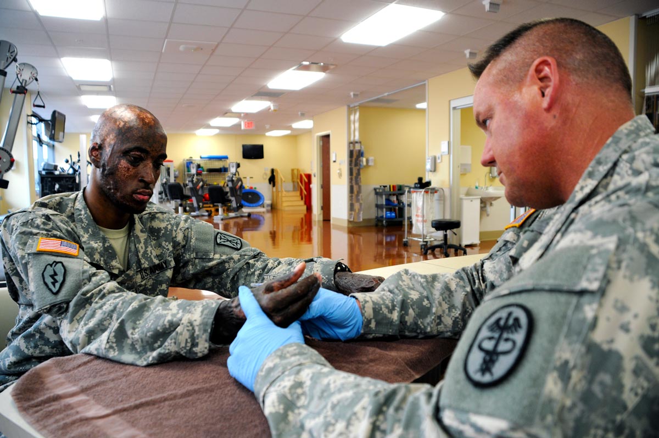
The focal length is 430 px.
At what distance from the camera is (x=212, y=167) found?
16000 millimetres

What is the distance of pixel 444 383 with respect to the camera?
520 millimetres

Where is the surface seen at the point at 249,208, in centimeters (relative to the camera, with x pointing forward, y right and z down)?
(1542, -287, -39)

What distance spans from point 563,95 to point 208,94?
8.59 m

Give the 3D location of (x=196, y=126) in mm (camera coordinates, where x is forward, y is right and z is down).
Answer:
(13656, -4213, -2931)

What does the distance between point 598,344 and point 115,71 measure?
7.42 m

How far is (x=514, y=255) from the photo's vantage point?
109 centimetres

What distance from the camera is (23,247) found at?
117cm

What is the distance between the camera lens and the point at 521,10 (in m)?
4.39

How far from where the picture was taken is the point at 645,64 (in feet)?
14.4

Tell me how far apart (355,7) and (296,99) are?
4930 mm

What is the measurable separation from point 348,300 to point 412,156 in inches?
387

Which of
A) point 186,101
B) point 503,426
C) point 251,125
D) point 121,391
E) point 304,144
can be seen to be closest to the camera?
point 503,426

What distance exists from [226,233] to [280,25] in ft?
12.1

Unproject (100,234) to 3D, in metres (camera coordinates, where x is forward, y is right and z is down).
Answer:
(1.42, -0.76, 0.05)

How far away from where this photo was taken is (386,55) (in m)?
5.91

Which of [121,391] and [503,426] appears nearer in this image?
[503,426]

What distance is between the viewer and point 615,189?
58cm

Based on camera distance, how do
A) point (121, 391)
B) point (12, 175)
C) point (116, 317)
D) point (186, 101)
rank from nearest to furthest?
point (121, 391), point (116, 317), point (12, 175), point (186, 101)

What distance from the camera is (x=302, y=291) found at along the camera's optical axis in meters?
0.96

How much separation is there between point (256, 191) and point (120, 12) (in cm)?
1069

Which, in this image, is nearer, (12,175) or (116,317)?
(116,317)

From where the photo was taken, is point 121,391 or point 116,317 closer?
point 121,391
